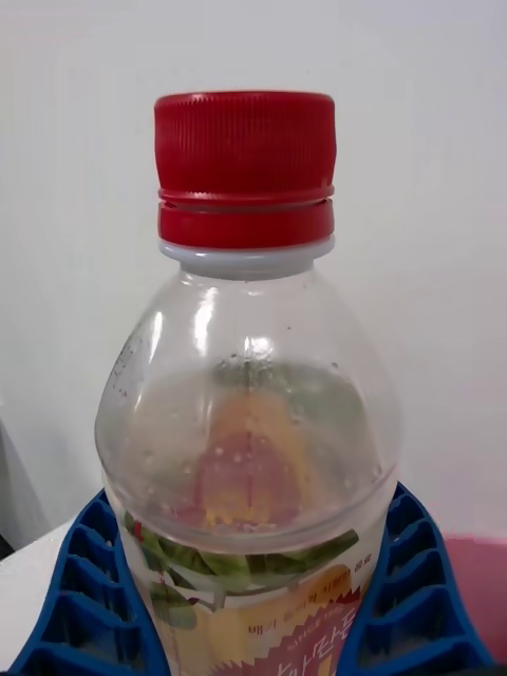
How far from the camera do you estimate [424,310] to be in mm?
297

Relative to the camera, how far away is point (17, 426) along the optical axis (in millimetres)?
1214

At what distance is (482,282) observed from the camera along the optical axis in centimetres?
26.6

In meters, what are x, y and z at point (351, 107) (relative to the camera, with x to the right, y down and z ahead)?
(0.073, -0.168, 0.295)

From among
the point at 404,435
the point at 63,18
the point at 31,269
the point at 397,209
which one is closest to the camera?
the point at 397,209

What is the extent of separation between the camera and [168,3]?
383 millimetres

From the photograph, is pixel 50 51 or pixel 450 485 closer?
pixel 450 485

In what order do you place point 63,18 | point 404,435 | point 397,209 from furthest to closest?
point 63,18
point 404,435
point 397,209

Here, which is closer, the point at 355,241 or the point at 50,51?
the point at 355,241

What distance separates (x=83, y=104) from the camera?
51.9cm

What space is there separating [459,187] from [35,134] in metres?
0.631

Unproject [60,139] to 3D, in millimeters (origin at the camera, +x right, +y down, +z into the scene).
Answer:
(-268, -287, 585)

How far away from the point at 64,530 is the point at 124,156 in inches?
28.06

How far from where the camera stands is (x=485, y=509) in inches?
12.02

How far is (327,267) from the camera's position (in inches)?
13.47

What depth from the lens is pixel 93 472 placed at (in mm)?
871

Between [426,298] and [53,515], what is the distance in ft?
4.223

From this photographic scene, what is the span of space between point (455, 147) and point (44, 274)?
70.9 cm

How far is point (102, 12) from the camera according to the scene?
0.446m

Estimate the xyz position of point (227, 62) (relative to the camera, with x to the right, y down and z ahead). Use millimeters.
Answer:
(-19, -241, 356)

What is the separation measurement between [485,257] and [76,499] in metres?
1.035

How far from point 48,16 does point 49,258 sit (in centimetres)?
34.7
